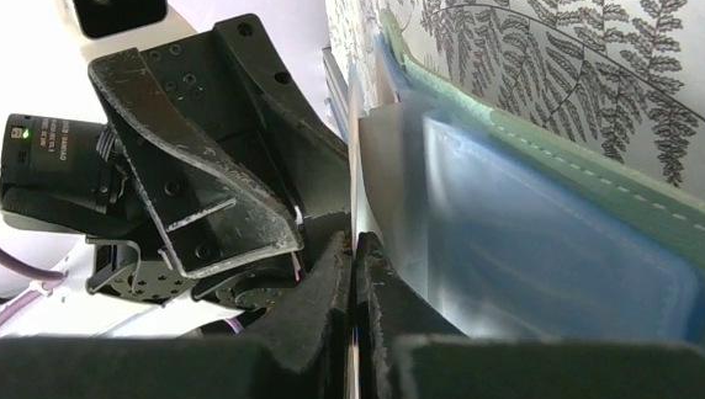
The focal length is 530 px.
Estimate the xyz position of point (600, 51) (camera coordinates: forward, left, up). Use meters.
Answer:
(0.110, -0.052, 0.031)

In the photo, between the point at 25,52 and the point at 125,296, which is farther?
the point at 25,52

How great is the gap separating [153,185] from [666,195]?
0.188 meters

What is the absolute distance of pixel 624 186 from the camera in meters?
0.094

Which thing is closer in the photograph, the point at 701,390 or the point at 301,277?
the point at 701,390

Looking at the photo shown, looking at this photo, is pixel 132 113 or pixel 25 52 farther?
pixel 25 52

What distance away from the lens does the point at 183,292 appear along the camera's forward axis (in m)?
0.379

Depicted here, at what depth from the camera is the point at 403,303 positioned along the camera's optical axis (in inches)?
3.65

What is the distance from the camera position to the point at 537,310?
4.61 inches

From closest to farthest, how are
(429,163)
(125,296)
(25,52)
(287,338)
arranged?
(287,338), (429,163), (125,296), (25,52)

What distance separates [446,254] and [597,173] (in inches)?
2.04

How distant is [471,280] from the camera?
0.443ft

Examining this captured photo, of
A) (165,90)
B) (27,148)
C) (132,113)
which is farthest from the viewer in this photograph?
(27,148)

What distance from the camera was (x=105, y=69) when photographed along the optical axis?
215 mm

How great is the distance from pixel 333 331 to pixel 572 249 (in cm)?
5.2

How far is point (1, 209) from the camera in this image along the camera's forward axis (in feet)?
0.932

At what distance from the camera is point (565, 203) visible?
102 millimetres

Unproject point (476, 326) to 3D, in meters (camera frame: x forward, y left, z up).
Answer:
(0.138, -0.032, -0.033)

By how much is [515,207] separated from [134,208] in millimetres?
269

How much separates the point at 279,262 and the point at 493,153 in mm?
310

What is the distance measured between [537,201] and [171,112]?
154 millimetres

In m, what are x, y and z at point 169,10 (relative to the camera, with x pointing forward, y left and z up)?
(0.261, 0.091, 0.094)

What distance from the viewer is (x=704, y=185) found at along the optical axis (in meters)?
0.089
